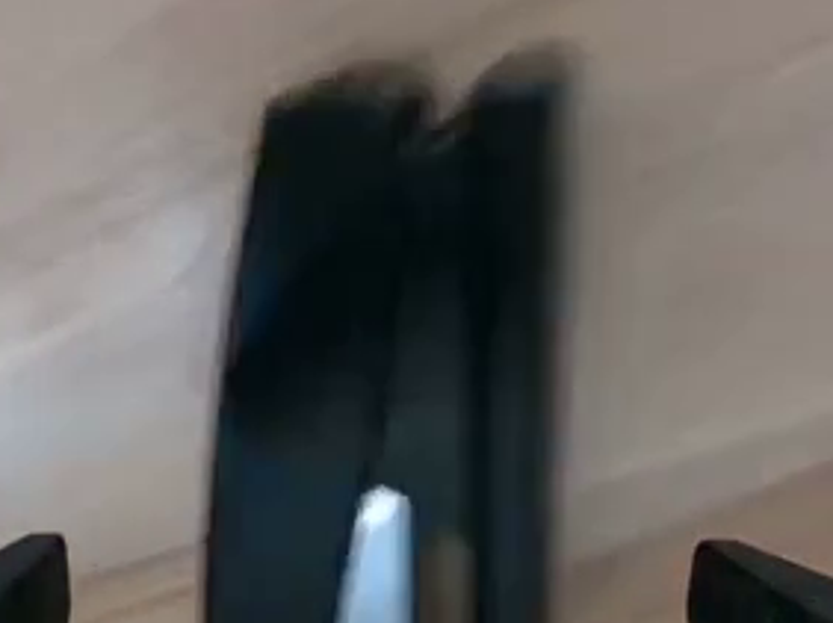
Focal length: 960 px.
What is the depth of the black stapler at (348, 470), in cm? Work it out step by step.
Real size ≈ 4.3 cm
Edge pixels: (216, 465), (550, 480)
Apparent size = √((550 − 216)² + (480 − 465)²) = 334 px
Depth = focal length × real size ÷ apparent size = 960 × 4.3 ÷ 334 = 12.4 cm
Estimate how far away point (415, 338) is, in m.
0.115
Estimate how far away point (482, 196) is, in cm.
10.6
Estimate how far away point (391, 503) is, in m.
0.127
